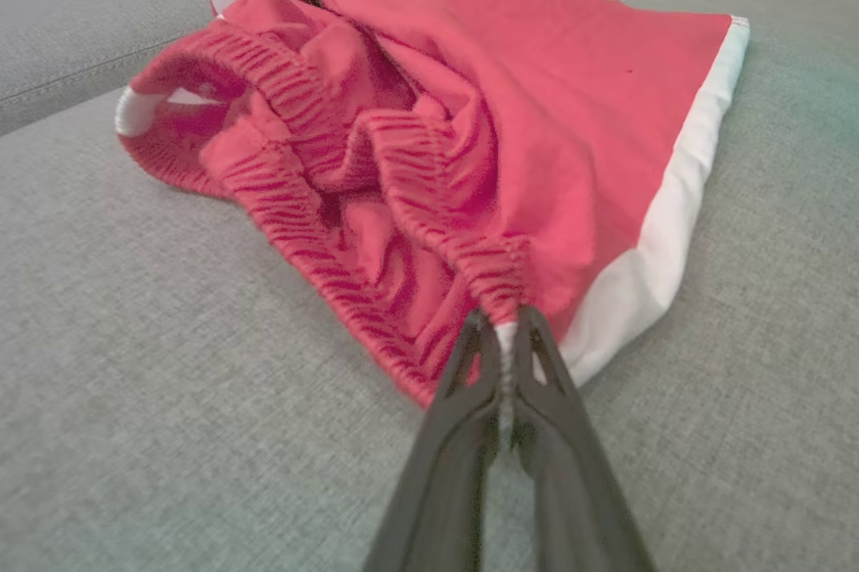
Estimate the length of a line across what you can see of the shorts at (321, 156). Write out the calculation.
True size ≈ 17.9 cm
Opposite edges: (117, 114), (690, 234)
Size in pixels = √((690 − 117)² + (234 − 114)²) = 585 px
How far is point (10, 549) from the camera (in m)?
0.090
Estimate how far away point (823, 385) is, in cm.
13.0
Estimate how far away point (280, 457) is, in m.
0.106
